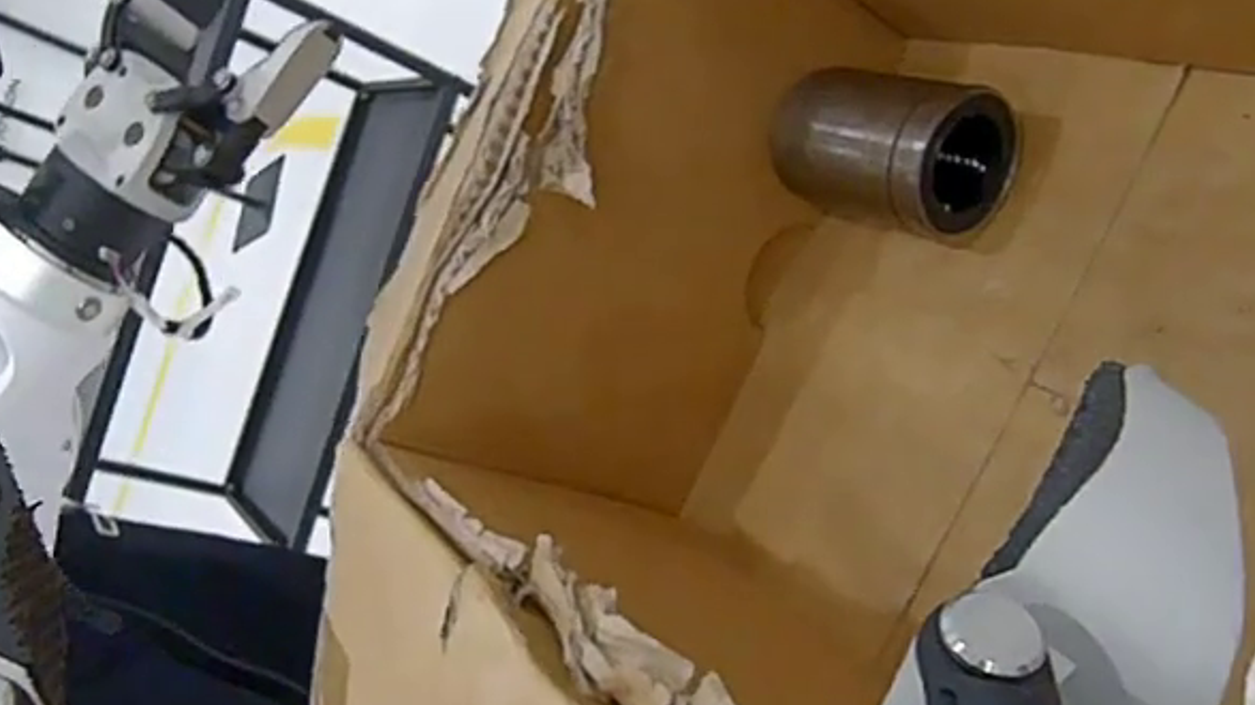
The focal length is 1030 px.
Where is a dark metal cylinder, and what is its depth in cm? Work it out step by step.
Pixel: (896, 154)
Edge pixels: (770, 132), (1016, 173)
Apparent size = sqrt((1016 - 770)^2 + (173 - 132)^2) = 249 px
Real size: about 9.2 cm
Depth = focal length * real size / apparent size = 1030 * 9.2 / 249 = 38.1 cm
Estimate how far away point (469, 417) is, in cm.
39.4
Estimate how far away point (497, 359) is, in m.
0.390
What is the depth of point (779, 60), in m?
0.394
